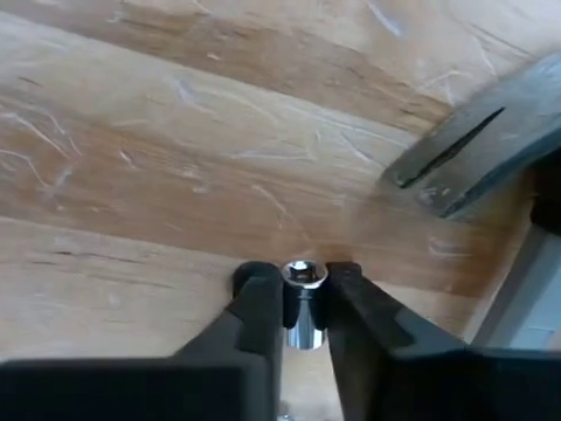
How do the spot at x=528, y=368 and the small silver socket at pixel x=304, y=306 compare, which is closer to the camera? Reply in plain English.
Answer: Looking at the spot at x=528, y=368 and the small silver socket at pixel x=304, y=306, what sits nearer the lens is the spot at x=528, y=368.
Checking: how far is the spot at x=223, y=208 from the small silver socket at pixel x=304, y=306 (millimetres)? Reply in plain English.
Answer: A straight line from the spot at x=223, y=208 to the small silver socket at pixel x=304, y=306 would be 35 mm long.
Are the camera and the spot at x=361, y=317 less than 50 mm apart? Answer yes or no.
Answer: No
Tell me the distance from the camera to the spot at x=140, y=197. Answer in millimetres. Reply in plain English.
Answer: The distance between the lens and the spot at x=140, y=197 is 85 mm.
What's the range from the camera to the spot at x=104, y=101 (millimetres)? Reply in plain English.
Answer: Looking through the camera, the spot at x=104, y=101 is about 75 mm away.
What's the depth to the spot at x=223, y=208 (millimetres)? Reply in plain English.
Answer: The camera is separated from the spot at x=223, y=208 by 90 mm.
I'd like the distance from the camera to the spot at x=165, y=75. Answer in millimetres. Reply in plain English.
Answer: From the lens, the spot at x=165, y=75 is about 75 mm away.
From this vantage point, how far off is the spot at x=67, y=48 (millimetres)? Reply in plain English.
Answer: The range from the camera to the spot at x=67, y=48 is 70 mm.
